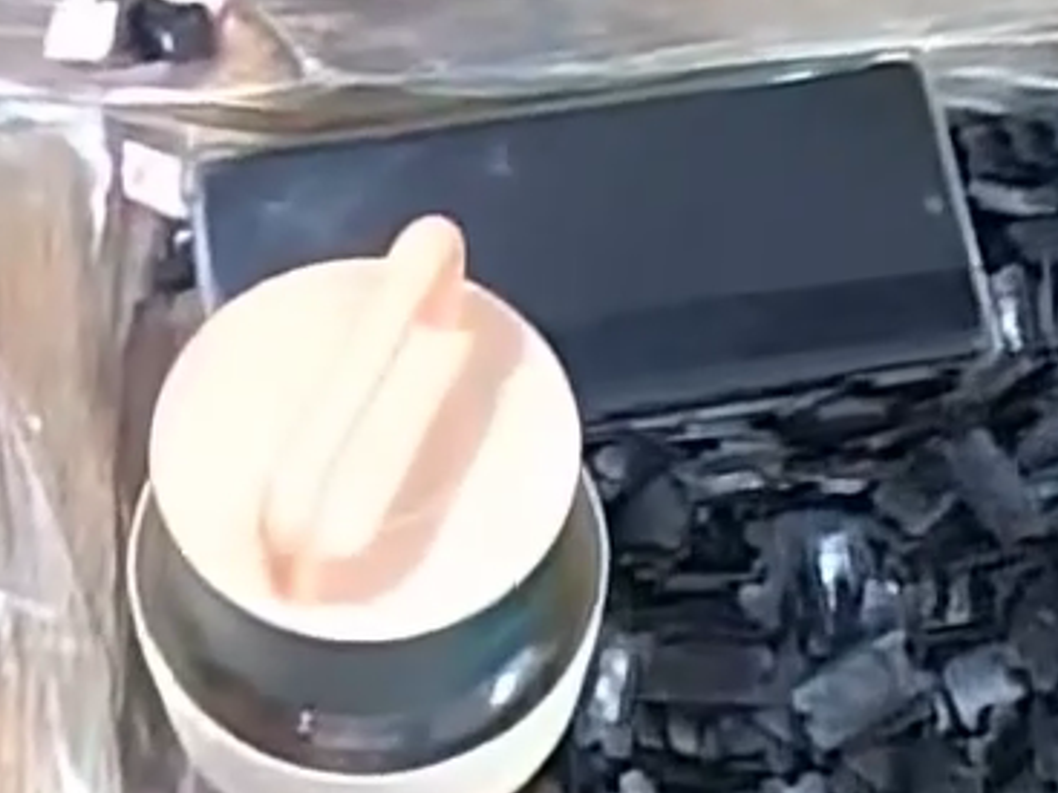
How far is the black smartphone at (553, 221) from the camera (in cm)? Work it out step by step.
Opposite edges: (209, 301), (962, 195)
Physical size across the view: about 16.3 cm
Apparent size = sqrt((962 - 209)^2 + (301 - 195)^2) = 760 px
Focal length: about 1650 px
Depth = focal length * physical size / apparent size = 1650 * 16.3 / 760 = 35.4 cm
